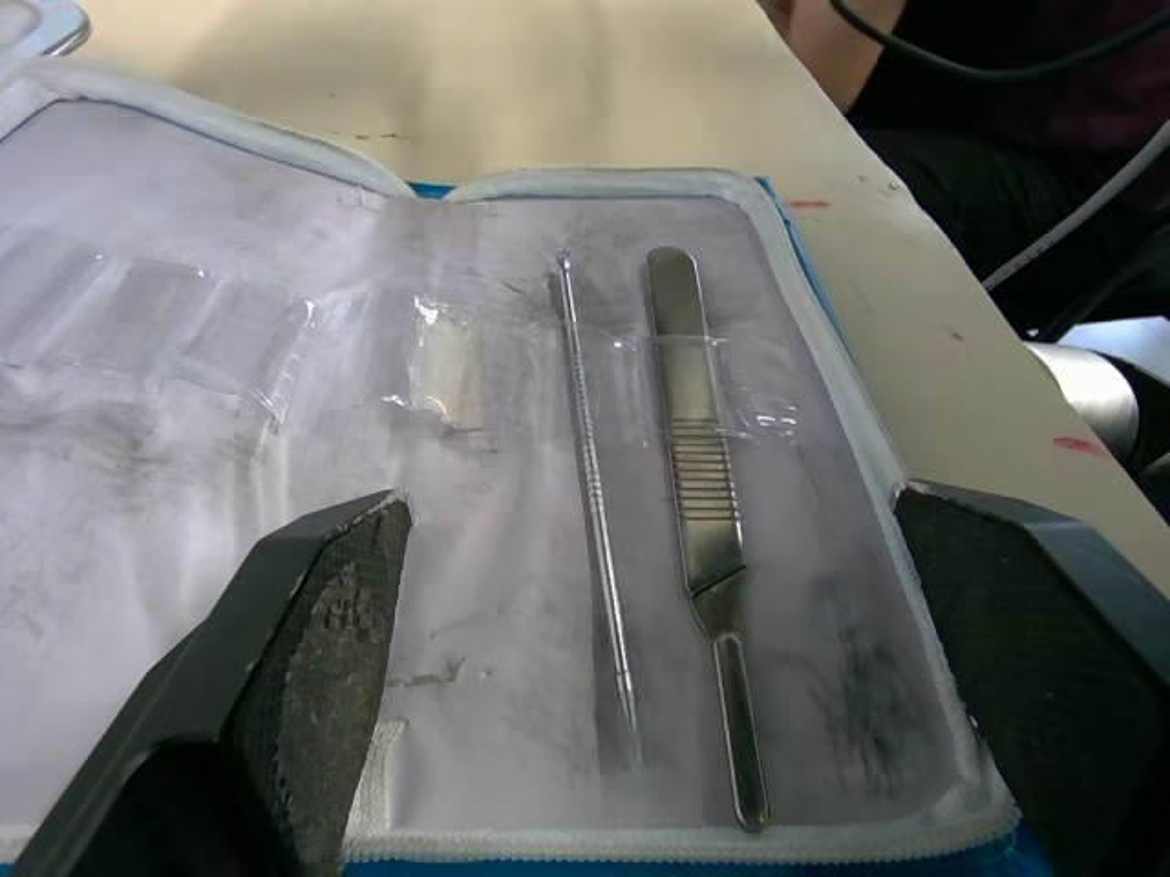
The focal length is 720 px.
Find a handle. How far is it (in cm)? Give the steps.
Position in the image: (750, 786)
Edges: (727, 634), (755, 831)
Apparent size = sqrt((755 - 727)^2 + (831 - 634)^2) = 199 px
Actual size: about 2.4 cm
Distance = focal length * actual size / apparent size = 720 * 2.4 / 199 = 8.7 cm
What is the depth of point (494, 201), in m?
0.177
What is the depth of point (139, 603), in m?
0.094
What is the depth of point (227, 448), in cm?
11.4
